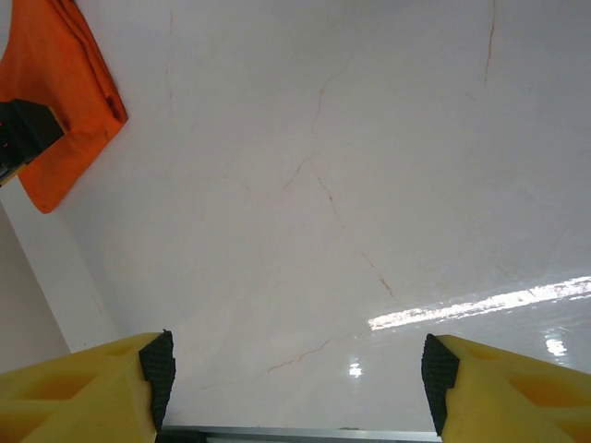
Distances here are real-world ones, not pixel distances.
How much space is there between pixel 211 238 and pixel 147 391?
28.7 centimetres

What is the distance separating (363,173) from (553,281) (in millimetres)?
128

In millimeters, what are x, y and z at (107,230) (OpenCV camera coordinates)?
(-246, 12, 477)

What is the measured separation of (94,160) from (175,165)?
15.7 cm

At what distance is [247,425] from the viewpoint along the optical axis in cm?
41.5

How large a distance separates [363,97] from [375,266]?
0.12 metres

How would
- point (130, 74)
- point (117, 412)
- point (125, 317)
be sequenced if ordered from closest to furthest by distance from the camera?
point (117, 412) < point (130, 74) < point (125, 317)

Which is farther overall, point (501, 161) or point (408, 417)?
point (408, 417)

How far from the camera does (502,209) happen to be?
0.21m

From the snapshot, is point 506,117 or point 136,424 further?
point 506,117

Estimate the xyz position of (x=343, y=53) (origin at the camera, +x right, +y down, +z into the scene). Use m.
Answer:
(0.033, -0.110, 0.236)

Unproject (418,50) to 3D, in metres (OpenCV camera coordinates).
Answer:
(0.073, -0.100, 0.211)

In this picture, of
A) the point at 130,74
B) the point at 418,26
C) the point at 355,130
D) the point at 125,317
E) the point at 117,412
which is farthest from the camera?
the point at 125,317

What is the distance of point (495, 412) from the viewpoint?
2.45 inches

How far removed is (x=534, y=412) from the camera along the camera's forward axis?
5.8 centimetres

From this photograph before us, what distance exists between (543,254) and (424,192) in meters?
0.07

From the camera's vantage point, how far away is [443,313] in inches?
9.64

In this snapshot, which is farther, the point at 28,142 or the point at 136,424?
the point at 28,142

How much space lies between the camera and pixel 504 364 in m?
0.07

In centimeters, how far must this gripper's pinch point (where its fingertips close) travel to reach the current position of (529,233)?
17.3

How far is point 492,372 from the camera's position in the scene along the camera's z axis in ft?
0.23

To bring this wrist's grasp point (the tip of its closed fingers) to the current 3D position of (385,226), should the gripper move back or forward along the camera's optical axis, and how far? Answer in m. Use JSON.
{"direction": "forward", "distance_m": 0.159}

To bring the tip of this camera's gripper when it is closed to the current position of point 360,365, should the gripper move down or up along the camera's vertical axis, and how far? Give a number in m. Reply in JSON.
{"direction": "down", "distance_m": 0.085}

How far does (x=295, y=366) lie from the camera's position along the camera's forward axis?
342 millimetres

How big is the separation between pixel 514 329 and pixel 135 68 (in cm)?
39.1

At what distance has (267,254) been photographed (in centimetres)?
32.3

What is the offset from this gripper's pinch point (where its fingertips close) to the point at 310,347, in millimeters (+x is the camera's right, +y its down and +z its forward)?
(14, 79, 230)
